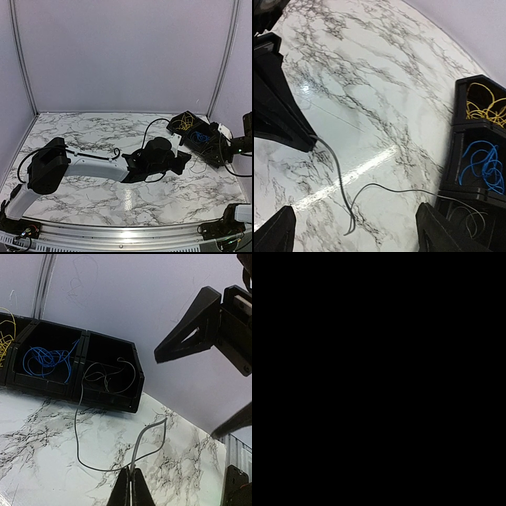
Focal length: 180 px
The left/right displacement of the bin at (464, 120) relative to the tool tip is 19.6 cm right.
Looking through the camera, the bin at (464, 120) is about 28.3 cm away.
